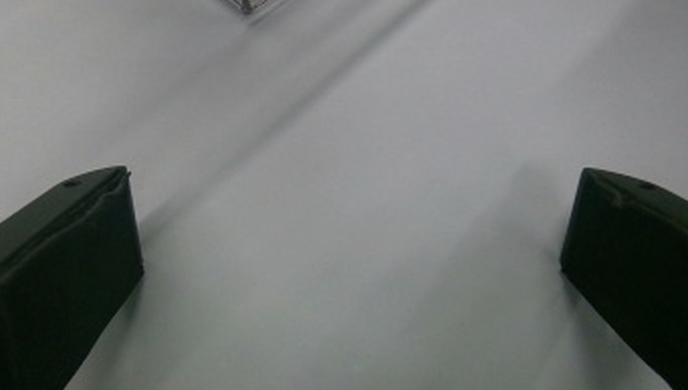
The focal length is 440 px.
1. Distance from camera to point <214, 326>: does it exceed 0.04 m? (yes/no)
yes
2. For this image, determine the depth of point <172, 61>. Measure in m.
approximately 0.116 m
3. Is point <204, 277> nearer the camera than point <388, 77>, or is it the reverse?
point <204, 277>
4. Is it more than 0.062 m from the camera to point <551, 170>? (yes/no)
yes
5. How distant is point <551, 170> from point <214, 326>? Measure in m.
approximately 0.088 m
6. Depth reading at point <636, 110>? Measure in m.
approximately 0.119 m
